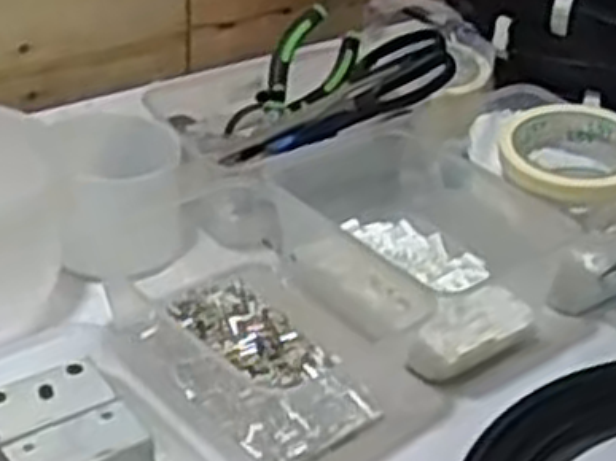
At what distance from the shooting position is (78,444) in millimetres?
571

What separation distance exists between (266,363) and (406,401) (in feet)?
0.26

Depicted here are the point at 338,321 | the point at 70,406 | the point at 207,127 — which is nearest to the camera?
the point at 70,406

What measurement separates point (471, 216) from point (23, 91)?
45.6cm

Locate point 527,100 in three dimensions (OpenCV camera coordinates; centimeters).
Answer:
(15.7, -9.3, 82.6)

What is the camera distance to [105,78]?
107.0 centimetres

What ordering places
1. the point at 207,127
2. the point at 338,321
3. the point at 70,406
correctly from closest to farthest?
the point at 70,406 < the point at 338,321 < the point at 207,127

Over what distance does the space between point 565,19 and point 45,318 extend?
43.3 centimetres

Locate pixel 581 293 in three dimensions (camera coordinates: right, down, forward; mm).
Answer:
(169, 39, 715)

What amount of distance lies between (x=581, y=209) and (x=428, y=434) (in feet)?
0.61

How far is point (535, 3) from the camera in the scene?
0.87 metres

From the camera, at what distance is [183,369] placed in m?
0.65

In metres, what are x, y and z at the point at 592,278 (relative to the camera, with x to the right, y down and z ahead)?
(0.174, 0.030, 0.707)

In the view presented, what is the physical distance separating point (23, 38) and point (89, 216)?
0.35 m

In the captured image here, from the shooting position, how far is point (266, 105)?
0.82 m

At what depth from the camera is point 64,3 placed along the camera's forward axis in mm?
1011

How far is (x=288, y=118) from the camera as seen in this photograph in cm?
79.2

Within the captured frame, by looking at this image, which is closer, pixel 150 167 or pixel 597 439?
pixel 597 439

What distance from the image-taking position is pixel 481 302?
0.70m

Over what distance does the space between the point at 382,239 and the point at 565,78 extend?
23.7cm

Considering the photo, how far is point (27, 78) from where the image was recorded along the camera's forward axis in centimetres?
102.5

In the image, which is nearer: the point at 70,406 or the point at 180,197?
the point at 70,406
